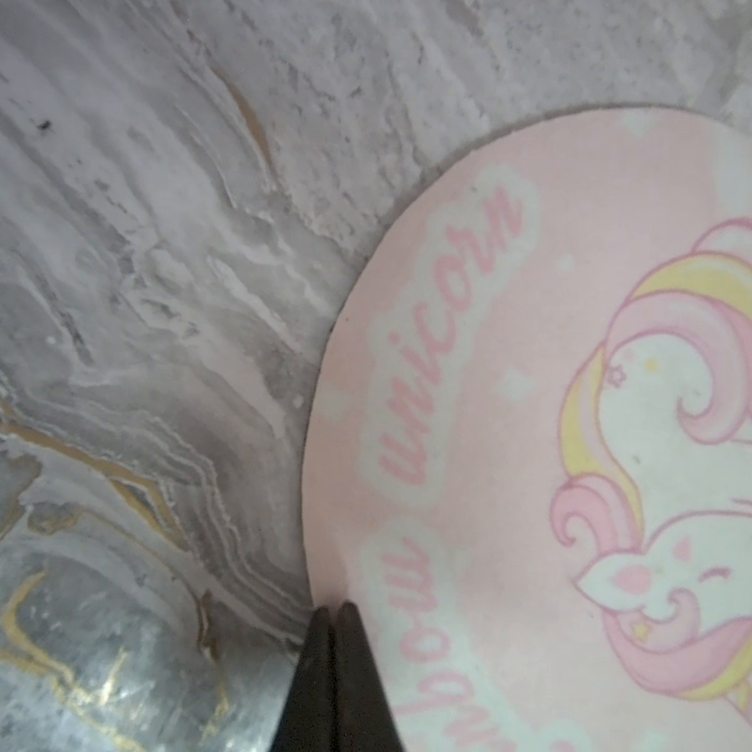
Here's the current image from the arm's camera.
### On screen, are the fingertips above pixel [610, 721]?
yes

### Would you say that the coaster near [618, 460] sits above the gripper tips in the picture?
yes

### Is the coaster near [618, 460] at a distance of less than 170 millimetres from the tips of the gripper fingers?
yes

